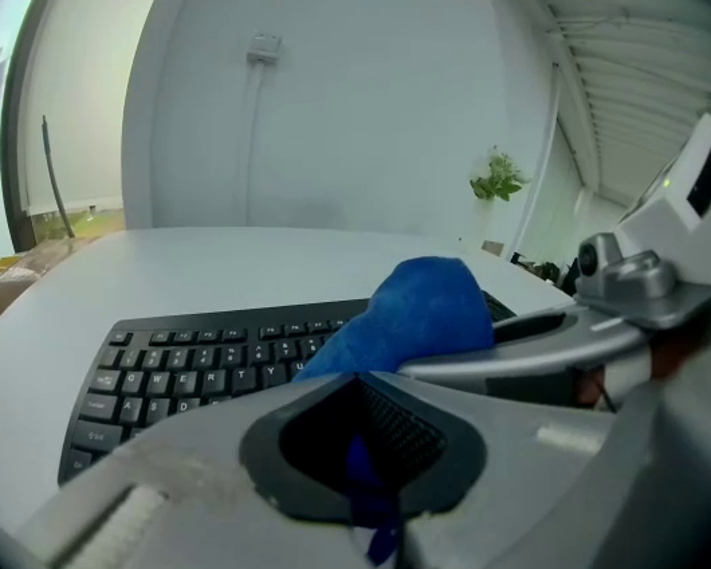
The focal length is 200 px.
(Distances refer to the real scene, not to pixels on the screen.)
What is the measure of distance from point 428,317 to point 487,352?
0.097 feet

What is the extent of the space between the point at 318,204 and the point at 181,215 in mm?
426

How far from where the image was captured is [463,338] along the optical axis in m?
0.087

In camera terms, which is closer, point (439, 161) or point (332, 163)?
point (332, 163)

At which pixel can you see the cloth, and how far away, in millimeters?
[416,310], 92 millimeters

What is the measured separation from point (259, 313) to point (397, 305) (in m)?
0.126

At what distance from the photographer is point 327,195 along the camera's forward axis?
62.7 centimetres

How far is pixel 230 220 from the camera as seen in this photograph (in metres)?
0.534

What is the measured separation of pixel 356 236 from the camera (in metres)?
0.520

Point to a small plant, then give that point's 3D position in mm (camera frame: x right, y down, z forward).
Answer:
[498,176], at (363, -267, 408)

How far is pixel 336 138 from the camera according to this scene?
542 mm

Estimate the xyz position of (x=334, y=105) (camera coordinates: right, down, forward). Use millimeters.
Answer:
(-63, -546, 483)

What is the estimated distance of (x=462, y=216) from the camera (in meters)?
0.945

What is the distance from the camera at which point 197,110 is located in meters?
0.340

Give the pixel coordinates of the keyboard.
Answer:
(185, 371)

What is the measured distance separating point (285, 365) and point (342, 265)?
23.9cm

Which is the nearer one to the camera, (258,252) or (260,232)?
(258,252)

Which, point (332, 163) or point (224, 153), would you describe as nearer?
point (224, 153)

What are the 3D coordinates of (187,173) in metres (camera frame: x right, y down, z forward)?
(-0.466, -0.298, 0.412)

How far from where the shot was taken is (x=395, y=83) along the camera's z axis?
502 millimetres
